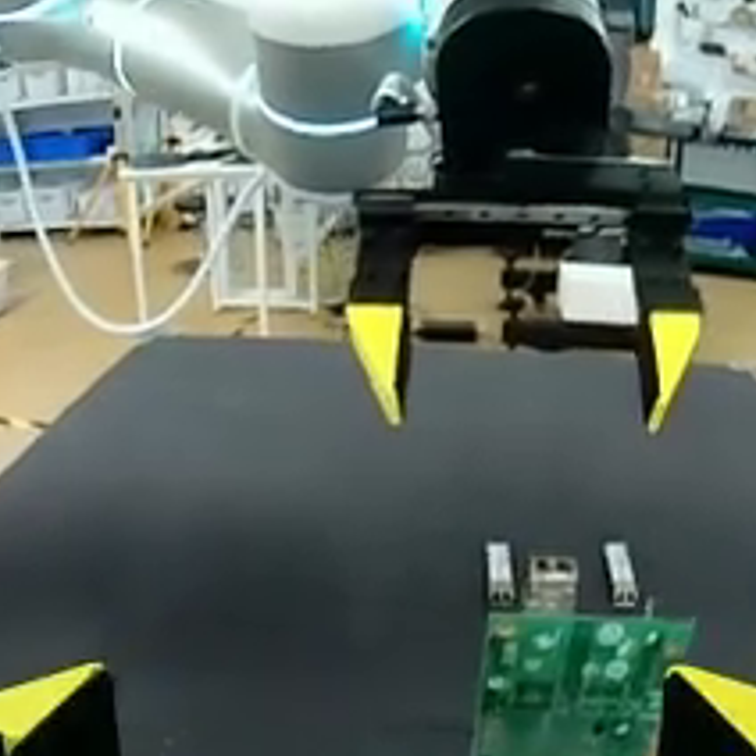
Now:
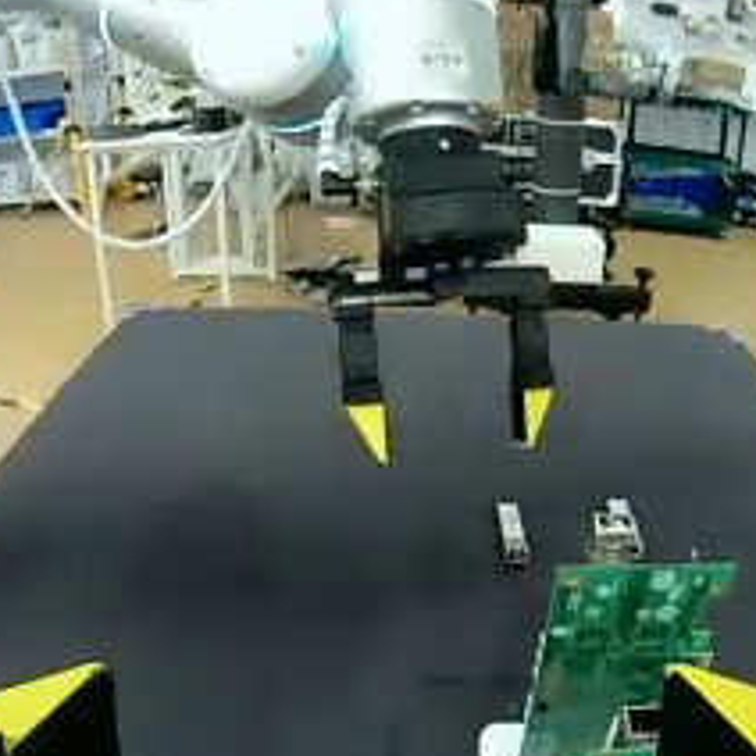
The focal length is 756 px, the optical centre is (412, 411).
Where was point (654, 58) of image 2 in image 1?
[700, 97]
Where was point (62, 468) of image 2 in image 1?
[56, 488]
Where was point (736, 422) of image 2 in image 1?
[752, 466]
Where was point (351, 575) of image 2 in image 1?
[327, 611]
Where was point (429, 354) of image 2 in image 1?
[453, 391]
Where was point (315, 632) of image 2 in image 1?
[283, 667]
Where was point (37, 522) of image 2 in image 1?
[24, 540]
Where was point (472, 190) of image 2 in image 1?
moved
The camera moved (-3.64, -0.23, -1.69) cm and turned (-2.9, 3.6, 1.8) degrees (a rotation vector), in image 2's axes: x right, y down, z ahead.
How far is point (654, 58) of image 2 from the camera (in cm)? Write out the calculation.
Same point in image 1: (700, 97)
Lens distortion: too large to triangulate
Depth ≈ 363.1 cm
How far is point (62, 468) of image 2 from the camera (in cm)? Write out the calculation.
Same point in image 1: (56, 488)
Lens distortion: too large to triangulate
Depth ≈ 53.6 cm
